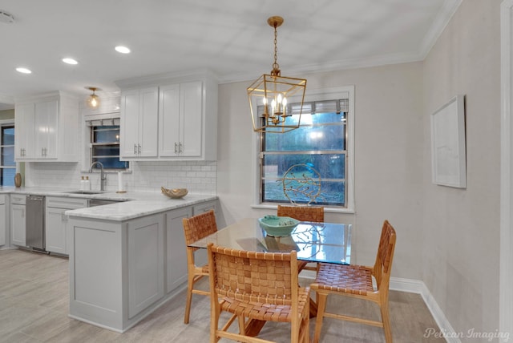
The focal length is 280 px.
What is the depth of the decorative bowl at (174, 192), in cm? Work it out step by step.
Edge pixels: (161, 191), (188, 192)
Real size ~ 33.1 cm
Apparent size = sqrt((188 - 161)**2 + (192 - 191)**2) = 27 px
Depth = focal length * real size / apparent size = 280 * 33.1 / 27 = 343.3 cm
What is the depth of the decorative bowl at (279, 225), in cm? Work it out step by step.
Edge pixels: (258, 219), (299, 223)
Real size ~ 31.2 cm
Apparent size = sqrt((299 - 258)**2 + (223 - 219)**2) = 41 px
Depth = focal length * real size / apparent size = 280 * 31.2 / 41 = 213.1 cm
